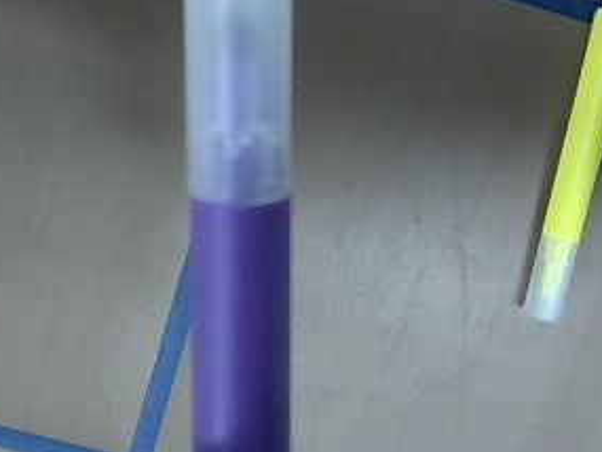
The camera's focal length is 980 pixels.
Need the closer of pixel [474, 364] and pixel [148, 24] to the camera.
pixel [148, 24]
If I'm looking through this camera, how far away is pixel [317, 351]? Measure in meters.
0.423 metres
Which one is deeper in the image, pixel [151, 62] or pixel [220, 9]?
pixel [151, 62]
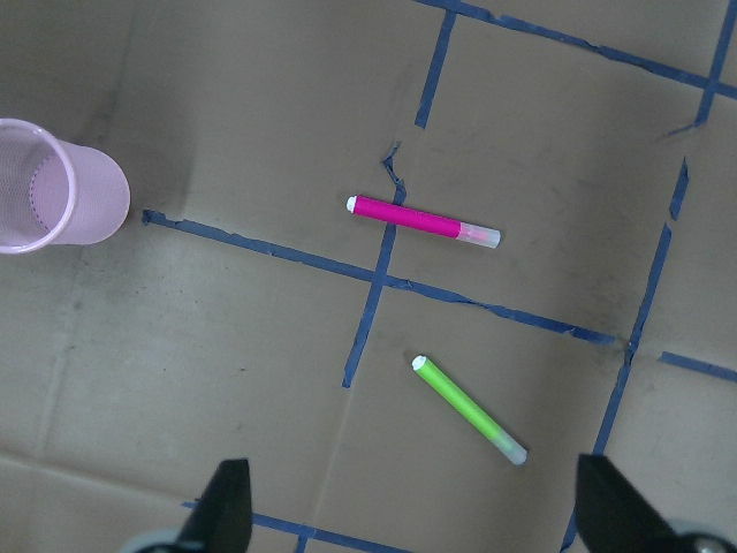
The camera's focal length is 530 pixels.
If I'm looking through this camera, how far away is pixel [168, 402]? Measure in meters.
0.468 metres
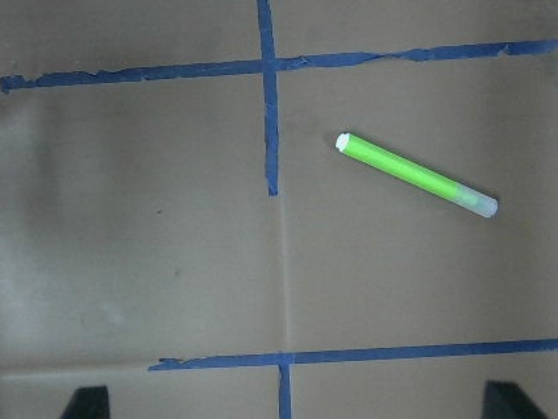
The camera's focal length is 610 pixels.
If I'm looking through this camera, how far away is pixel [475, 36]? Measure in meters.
0.460 metres
